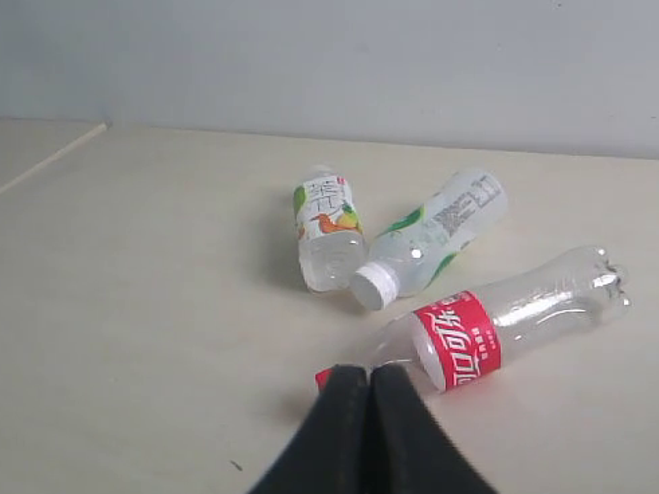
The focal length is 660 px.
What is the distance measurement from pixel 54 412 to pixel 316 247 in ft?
0.857

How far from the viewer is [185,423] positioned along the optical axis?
53.6cm

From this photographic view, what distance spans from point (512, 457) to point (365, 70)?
50.4 centimetres

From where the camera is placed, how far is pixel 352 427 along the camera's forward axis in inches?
3.66

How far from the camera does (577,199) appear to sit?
2.128ft

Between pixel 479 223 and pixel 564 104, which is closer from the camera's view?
pixel 479 223

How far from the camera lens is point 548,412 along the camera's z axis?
46.0 centimetres

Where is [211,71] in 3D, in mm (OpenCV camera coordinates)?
(-162, -241, 916)

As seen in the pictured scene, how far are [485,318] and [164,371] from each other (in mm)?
288

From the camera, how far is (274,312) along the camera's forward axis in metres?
0.622

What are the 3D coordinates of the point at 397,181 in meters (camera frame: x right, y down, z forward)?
(0.079, -0.075, 0.755)

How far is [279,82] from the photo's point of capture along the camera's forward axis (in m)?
0.868

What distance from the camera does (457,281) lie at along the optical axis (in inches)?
23.36

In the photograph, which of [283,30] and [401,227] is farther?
[283,30]

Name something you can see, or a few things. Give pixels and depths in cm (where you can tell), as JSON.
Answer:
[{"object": "pale wood-grain table", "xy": [99, 338], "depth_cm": 65.1}, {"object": "green-and-orange-labelled bottle", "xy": [324, 231], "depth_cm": 58.1}, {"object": "white-capped bottle", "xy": [434, 236], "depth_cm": 56.0}, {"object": "clear red-labelled bottle", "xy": [501, 324]}]

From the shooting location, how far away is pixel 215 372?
575 mm

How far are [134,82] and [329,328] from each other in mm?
600

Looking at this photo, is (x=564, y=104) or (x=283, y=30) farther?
(x=283, y=30)
